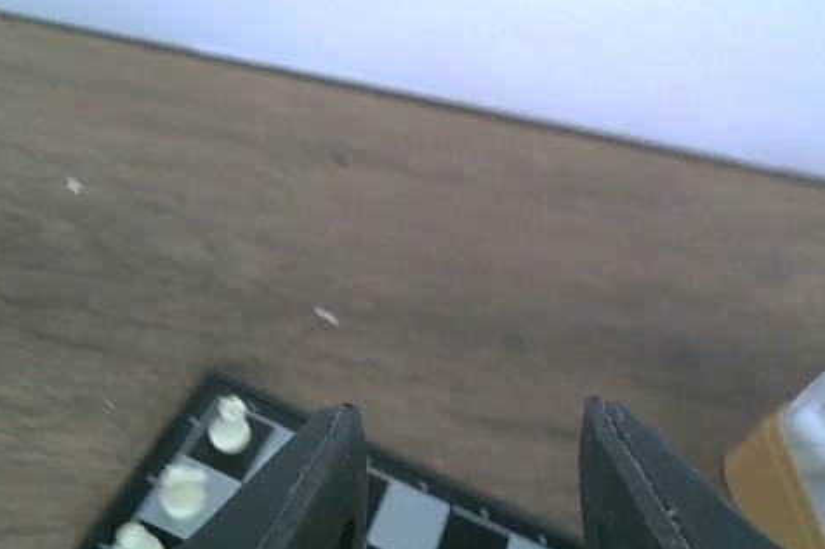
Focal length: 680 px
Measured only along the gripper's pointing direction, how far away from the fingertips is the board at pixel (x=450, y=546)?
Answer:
~151 millimetres
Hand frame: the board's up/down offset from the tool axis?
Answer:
down: 215 millimetres
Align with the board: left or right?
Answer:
left
